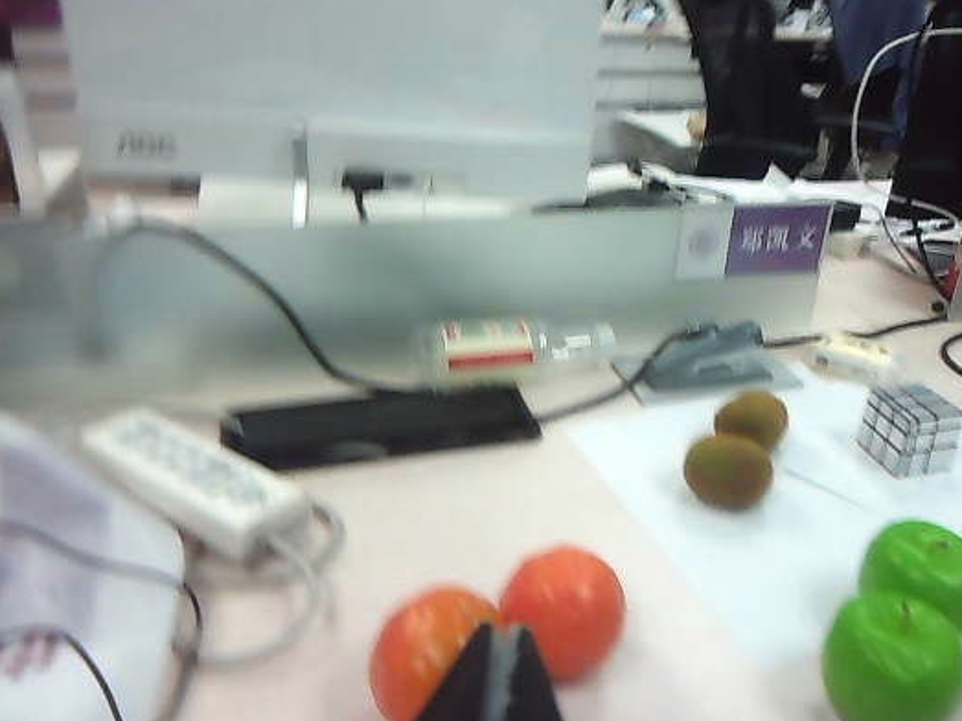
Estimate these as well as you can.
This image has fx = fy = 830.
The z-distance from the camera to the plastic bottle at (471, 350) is 77.2 centimeters.
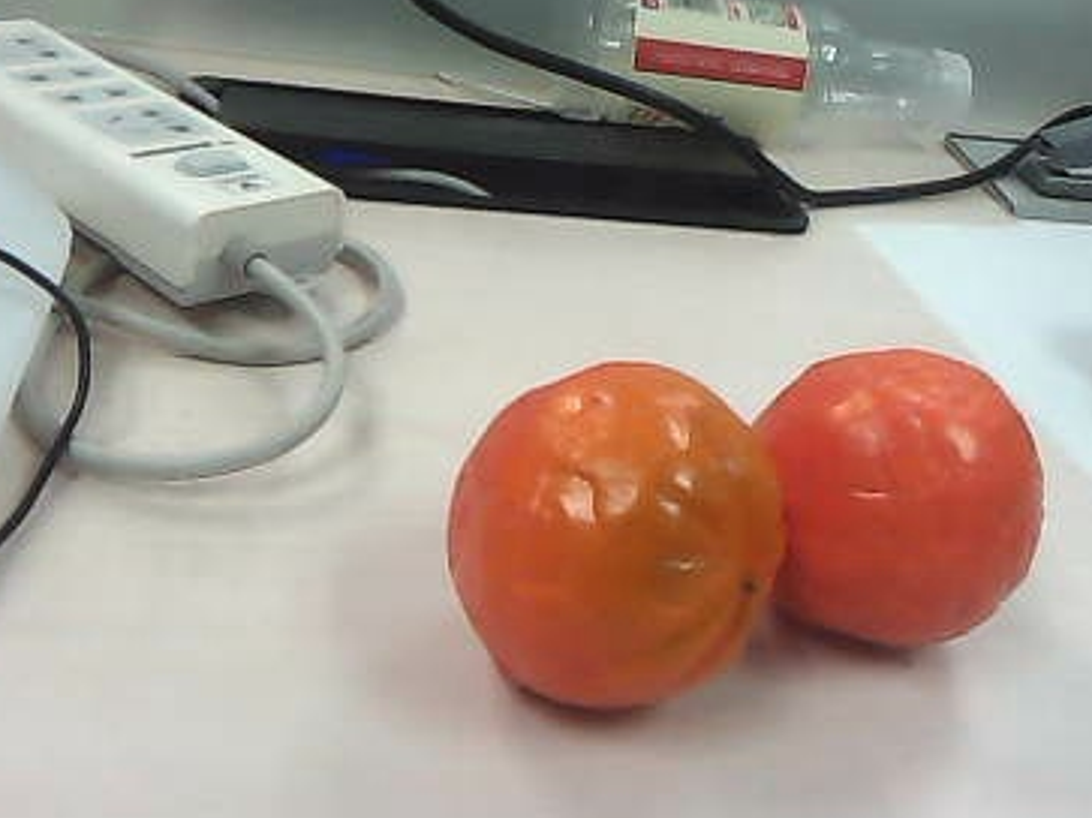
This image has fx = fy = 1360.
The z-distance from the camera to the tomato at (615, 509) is 28.3 centimeters.
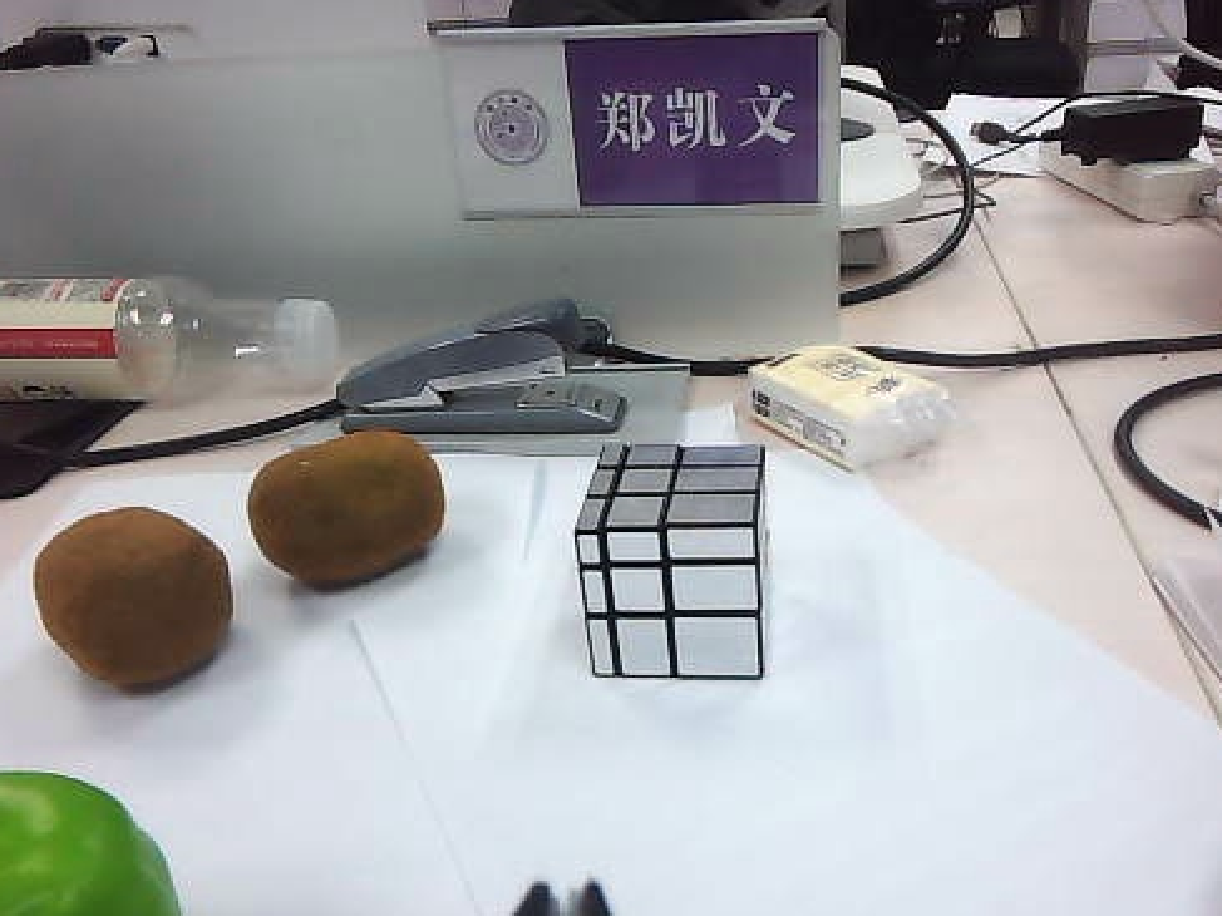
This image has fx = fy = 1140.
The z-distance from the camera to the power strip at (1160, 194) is 77.4 centimeters.
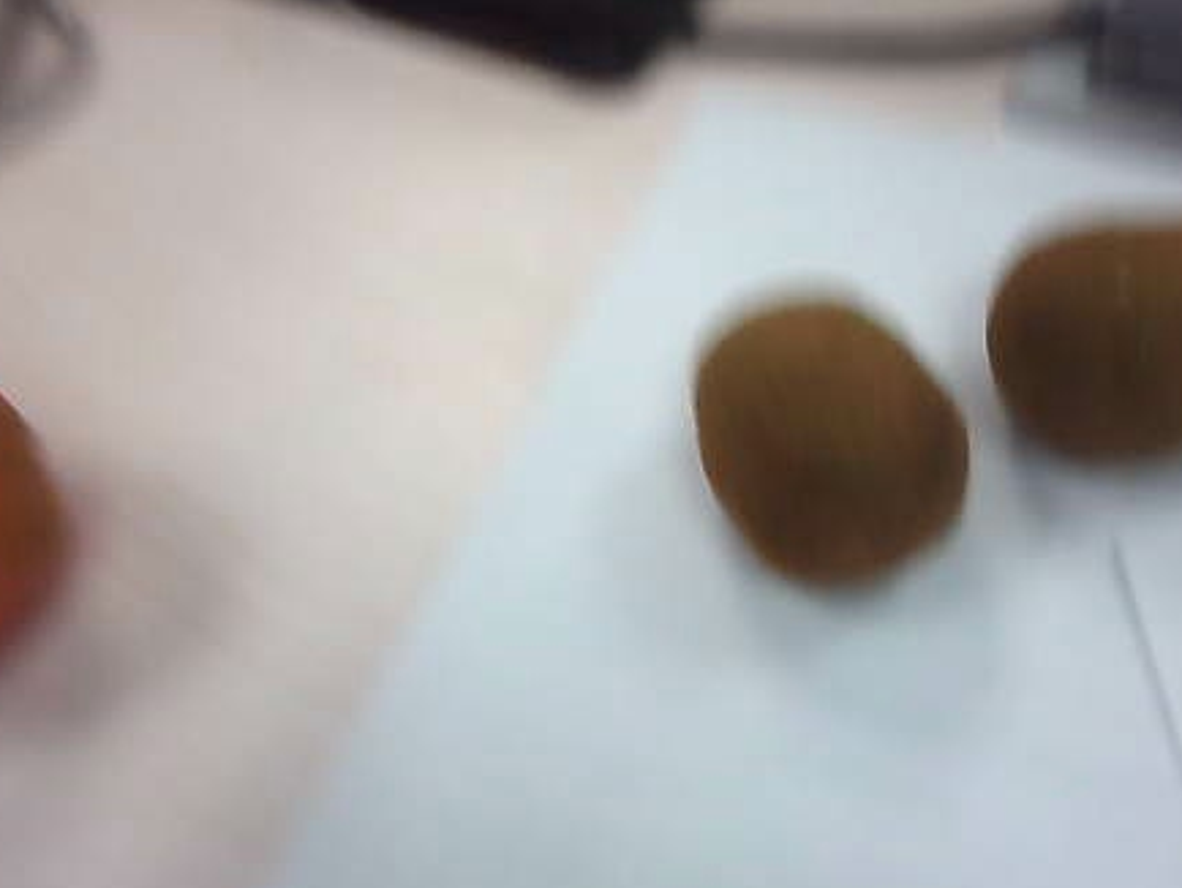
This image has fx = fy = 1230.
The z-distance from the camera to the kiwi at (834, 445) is 26.1 centimeters.
